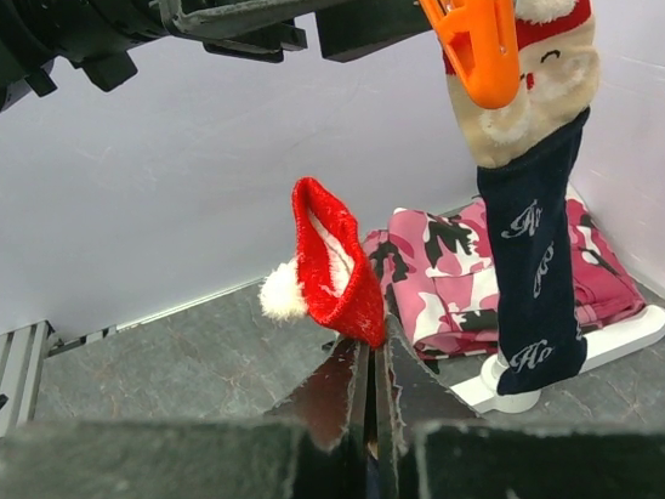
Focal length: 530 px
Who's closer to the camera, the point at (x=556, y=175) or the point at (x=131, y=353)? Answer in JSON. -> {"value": "point at (x=556, y=175)"}
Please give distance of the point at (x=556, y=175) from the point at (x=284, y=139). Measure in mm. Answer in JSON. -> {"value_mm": 546}
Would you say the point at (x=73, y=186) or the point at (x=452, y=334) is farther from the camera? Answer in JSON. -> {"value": "point at (x=73, y=186)"}
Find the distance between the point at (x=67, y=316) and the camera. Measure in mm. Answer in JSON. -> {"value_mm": 778}
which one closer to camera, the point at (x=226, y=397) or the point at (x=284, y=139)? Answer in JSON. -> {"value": "point at (x=226, y=397)"}
